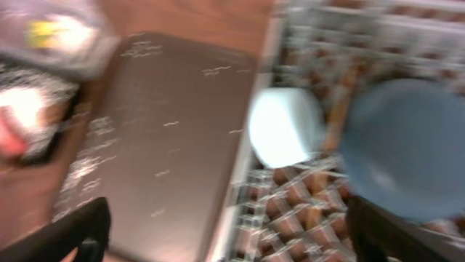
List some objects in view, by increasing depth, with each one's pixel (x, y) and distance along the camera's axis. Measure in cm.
- blue bowl: [402, 148]; 28.8 cm
- white cup: [285, 127]; 28.9 cm
- metal dish rack: [295, 213]; 37.6 cm
- brown tray: [160, 145]; 43.0 cm
- clear plastic container: [75, 42]; 43.5 cm
- black tray: [44, 156]; 44.7 cm

